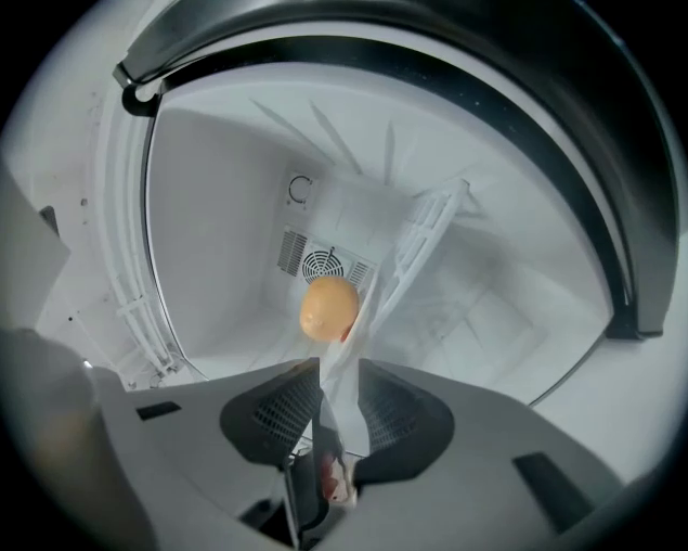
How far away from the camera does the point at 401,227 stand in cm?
22.7

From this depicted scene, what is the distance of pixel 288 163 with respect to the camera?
0.233m

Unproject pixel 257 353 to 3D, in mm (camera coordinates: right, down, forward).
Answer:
(-169, 151, 280)

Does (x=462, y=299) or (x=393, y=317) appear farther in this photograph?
(x=393, y=317)

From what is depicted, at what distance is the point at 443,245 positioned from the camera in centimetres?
23.5

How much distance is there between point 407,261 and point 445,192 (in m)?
0.055

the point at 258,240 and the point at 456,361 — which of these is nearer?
the point at 456,361

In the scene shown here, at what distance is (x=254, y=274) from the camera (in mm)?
312

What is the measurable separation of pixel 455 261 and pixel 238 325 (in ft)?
1.425

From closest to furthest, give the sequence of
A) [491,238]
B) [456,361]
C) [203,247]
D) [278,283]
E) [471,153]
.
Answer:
1. [471,153]
2. [491,238]
3. [203,247]
4. [456,361]
5. [278,283]

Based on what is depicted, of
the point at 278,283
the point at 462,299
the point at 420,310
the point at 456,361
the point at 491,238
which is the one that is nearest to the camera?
the point at 491,238

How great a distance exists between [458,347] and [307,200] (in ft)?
1.110

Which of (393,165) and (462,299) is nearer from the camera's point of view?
(393,165)

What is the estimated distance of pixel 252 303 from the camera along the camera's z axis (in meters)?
0.348

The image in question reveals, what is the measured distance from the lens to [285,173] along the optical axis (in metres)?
0.241

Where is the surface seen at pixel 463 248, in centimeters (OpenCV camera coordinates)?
(19.0, -4.3, 22.8)

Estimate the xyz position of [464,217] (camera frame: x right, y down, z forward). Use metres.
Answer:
(0.119, -0.058, 0.137)

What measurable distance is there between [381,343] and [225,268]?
0.331 m

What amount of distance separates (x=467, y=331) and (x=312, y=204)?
0.319 m

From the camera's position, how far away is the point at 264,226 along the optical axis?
0.273 meters

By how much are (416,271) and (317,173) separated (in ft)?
0.752

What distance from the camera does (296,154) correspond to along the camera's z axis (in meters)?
0.201

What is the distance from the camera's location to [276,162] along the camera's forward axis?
8.28 inches
